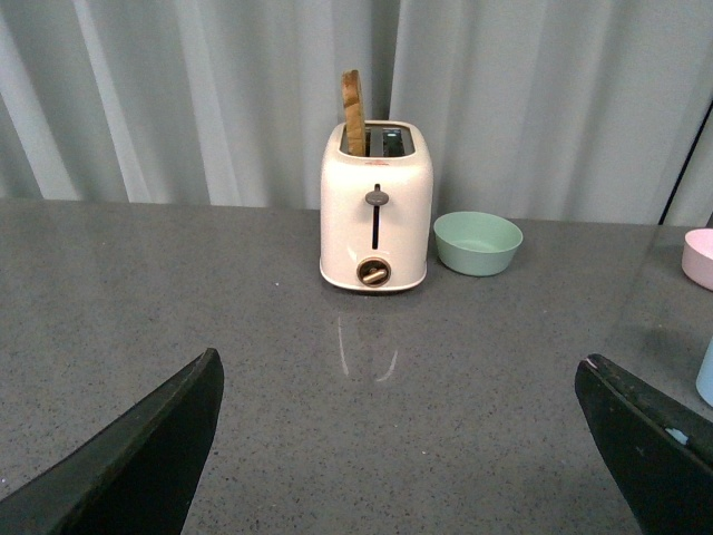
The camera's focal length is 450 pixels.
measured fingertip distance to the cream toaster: 14 inches
